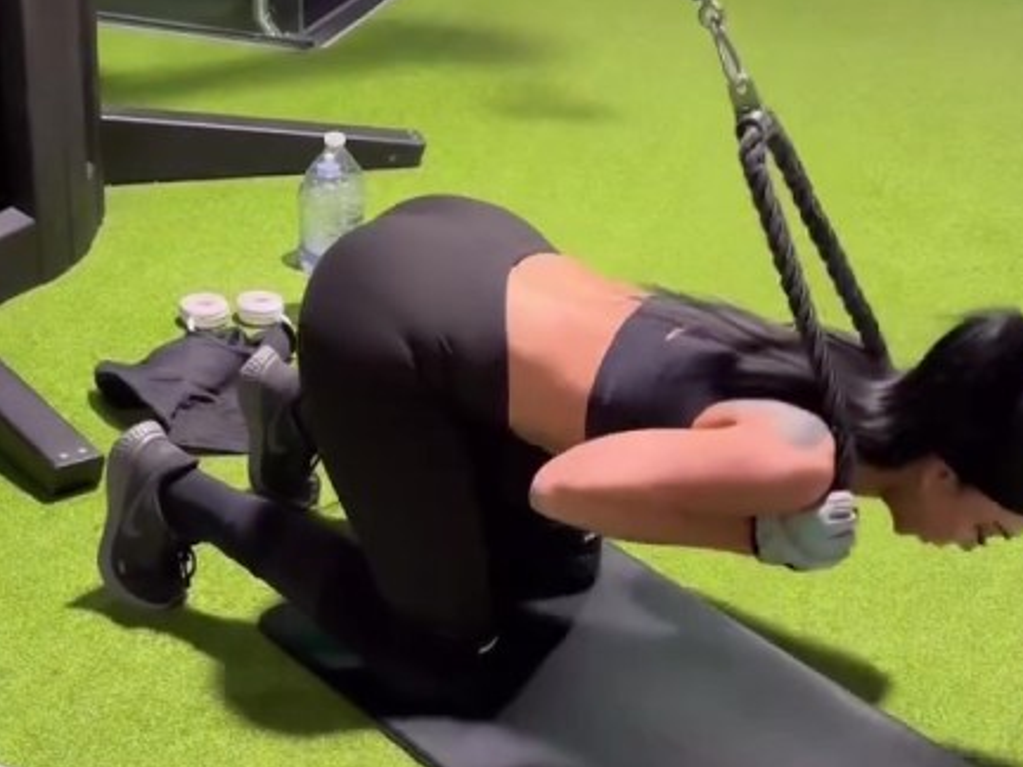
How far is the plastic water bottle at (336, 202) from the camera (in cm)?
312.9
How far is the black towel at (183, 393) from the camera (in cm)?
262.1
